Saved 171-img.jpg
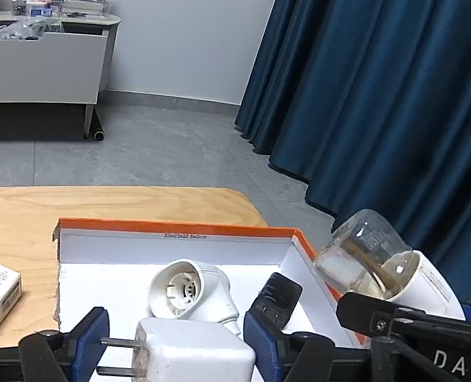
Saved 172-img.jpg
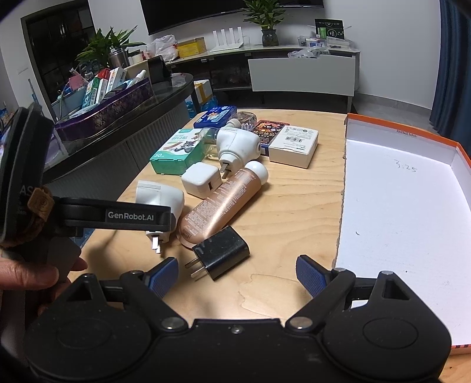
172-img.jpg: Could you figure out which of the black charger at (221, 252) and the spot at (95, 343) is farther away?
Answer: black charger at (221, 252)
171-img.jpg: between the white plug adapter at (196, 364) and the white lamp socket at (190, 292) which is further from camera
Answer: white lamp socket
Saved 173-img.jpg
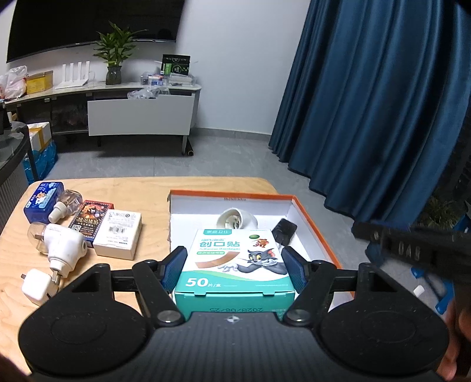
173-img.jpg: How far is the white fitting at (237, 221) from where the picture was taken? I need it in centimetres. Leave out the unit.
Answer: 31.4
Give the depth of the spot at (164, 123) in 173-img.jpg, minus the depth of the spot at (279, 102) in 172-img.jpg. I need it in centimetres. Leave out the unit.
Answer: -30.7
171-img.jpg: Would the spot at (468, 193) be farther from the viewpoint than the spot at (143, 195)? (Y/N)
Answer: Y
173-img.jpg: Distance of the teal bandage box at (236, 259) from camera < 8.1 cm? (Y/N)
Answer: N
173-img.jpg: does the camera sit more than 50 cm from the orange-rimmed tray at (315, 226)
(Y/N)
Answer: N
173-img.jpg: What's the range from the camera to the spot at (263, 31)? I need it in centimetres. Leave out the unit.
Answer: 128.4
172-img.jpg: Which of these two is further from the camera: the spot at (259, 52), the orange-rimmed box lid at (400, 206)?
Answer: spot at (259, 52)
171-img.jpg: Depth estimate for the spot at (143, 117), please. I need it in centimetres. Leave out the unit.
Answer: 162.0
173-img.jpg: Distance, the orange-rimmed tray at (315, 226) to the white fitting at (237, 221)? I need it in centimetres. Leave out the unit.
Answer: 13.8
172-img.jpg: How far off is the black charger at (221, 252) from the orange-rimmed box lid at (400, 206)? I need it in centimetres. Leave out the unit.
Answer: 22.4
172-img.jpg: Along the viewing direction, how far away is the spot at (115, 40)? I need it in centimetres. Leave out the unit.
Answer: 59.2
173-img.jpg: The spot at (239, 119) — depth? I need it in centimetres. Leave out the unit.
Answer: 175.7
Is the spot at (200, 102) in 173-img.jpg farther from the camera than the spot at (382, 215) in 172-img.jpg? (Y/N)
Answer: Y
